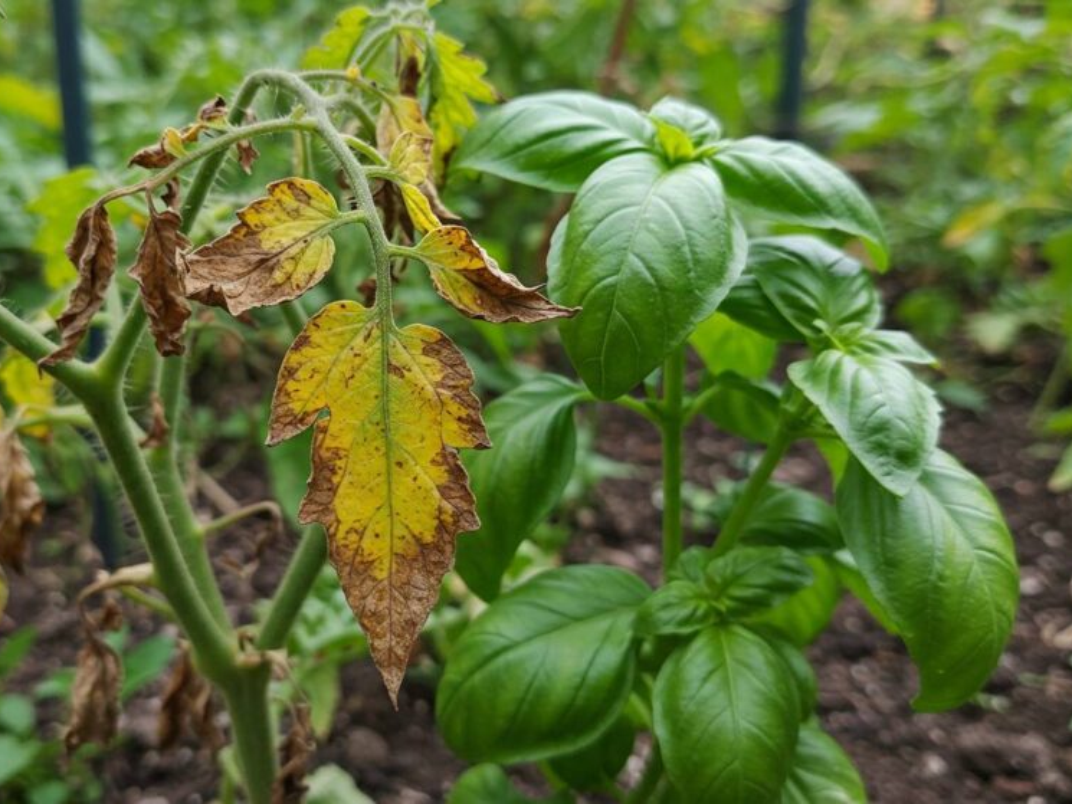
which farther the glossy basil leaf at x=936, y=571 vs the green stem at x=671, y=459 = green stem
